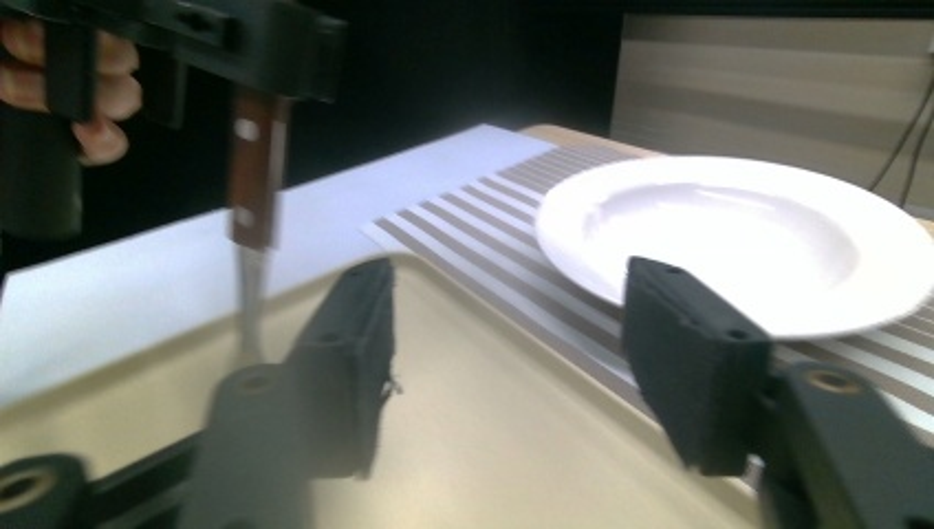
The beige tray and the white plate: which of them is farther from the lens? white plate
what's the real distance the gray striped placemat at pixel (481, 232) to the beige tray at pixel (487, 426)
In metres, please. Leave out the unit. 0.187
